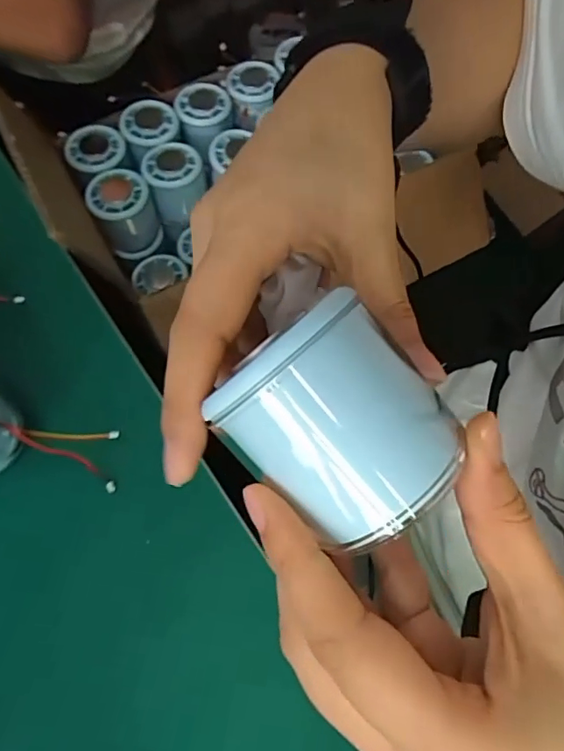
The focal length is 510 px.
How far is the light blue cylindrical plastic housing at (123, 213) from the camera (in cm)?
50.7
